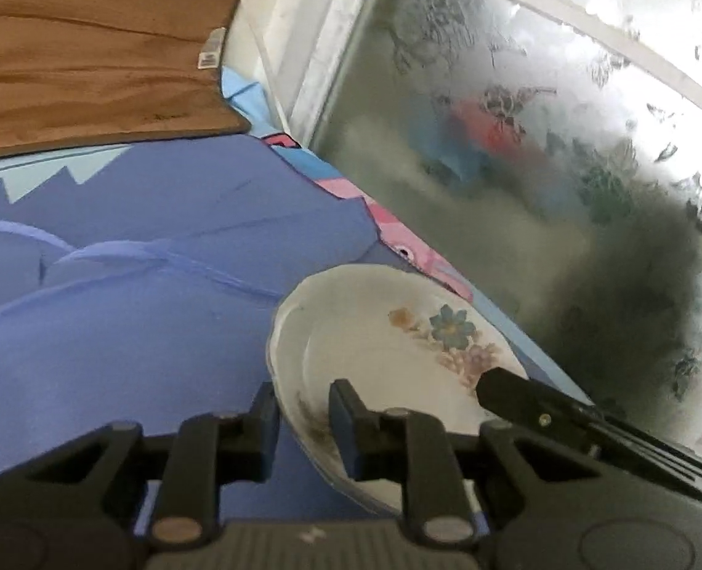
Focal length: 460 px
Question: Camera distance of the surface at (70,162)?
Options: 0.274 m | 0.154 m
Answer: 0.274 m

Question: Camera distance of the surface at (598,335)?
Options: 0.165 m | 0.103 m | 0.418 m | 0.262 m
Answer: 0.418 m

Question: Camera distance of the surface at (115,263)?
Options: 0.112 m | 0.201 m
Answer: 0.201 m

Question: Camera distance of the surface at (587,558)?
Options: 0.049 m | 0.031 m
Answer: 0.049 m

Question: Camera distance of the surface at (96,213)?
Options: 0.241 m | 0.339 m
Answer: 0.241 m

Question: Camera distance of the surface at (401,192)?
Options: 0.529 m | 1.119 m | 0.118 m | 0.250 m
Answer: 0.529 m

